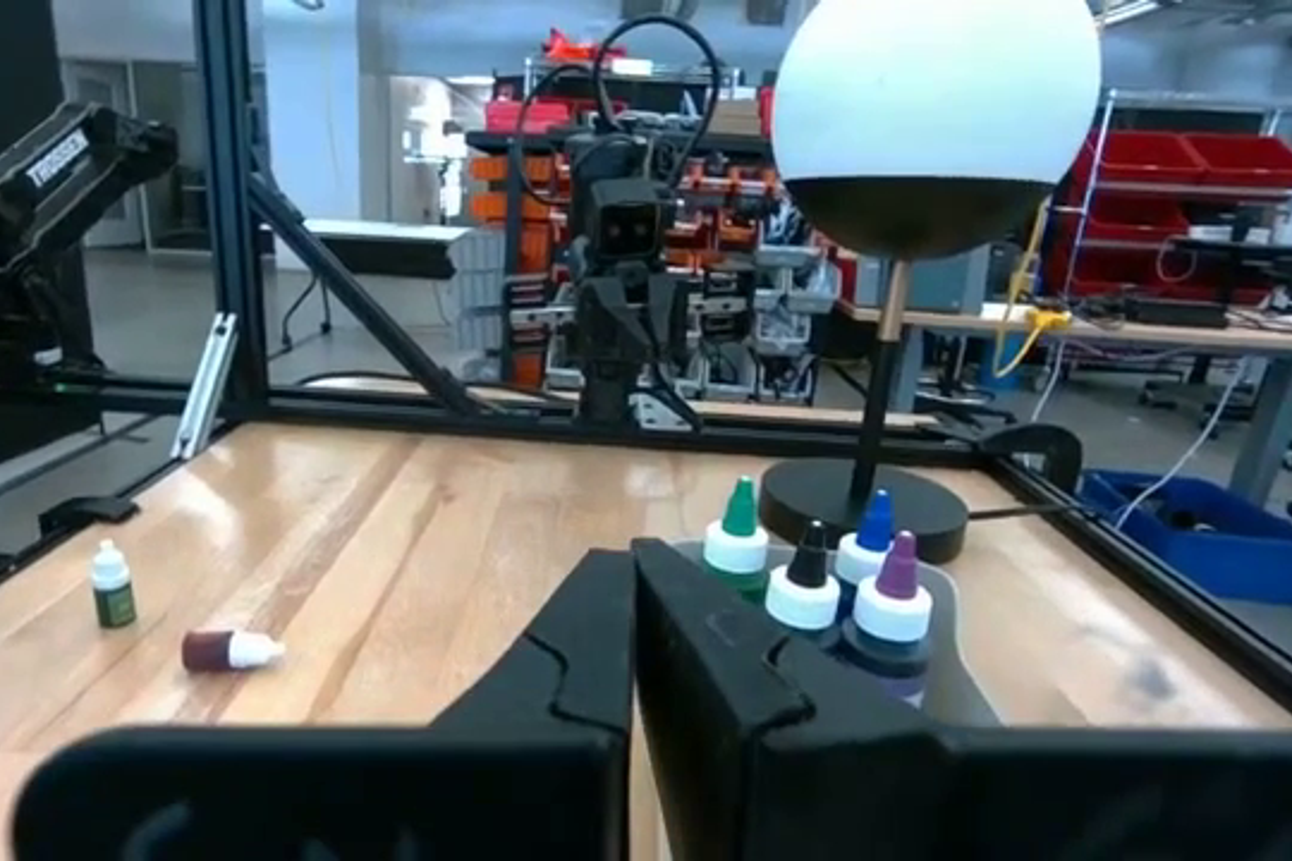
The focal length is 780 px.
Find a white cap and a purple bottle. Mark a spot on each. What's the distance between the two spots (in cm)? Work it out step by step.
White cap: pixel (802, 608), depth ≈ 30.2 cm
Purple bottle: pixel (881, 649), depth ≈ 30.0 cm
Offset in the image plane ≈ 3.4 cm
Depth offset = 30.2 − 30.0 = 0.2 cm
Distance = √(offset in the image plane² + depth offset²) = √(3.4² + 0.2²) = 3.4 cm
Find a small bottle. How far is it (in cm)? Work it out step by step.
Location: (111, 572)
Opposite edges: (105, 539), (118, 627)
Size in the image = √((118 − 105)² + (627 − 539)²) = 89 px
Physical size ≈ 4.9 cm
Depth = focal length × physical size / size in the image = 780 × 4.9 / 89 = 42.9 cm
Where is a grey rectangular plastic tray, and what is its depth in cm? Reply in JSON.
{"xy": [958, 704], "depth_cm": 32.5}
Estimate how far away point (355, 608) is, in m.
0.453
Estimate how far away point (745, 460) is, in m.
0.716
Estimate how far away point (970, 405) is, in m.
3.351
